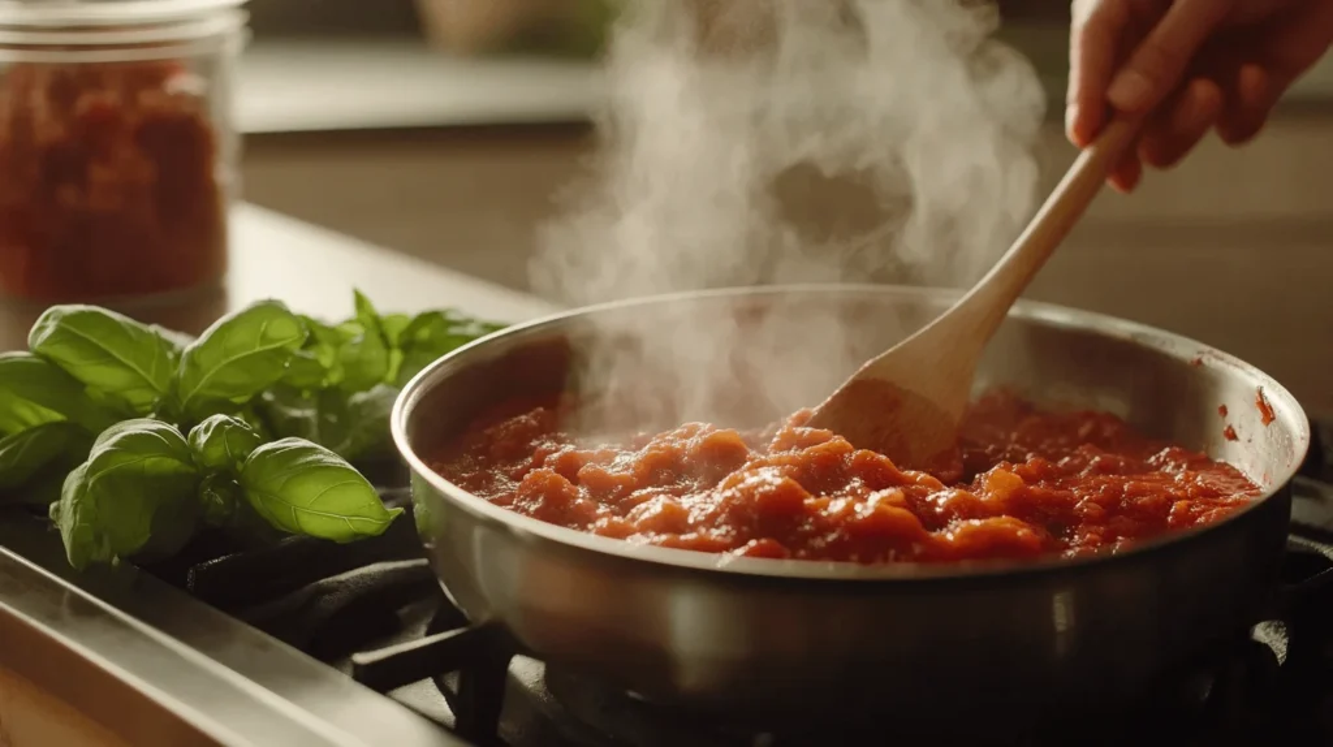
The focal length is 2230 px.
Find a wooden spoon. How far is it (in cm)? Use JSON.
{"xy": [958, 337], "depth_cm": 76.7}
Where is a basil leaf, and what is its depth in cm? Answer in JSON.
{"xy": [313, 493], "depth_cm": 66.4}
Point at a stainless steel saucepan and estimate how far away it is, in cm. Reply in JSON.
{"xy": [853, 607], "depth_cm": 55.4}
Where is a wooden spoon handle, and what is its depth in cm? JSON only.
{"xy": [1051, 224], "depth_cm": 78.4}
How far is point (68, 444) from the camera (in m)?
0.720
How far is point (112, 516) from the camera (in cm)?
65.7
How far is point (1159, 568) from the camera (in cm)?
57.1
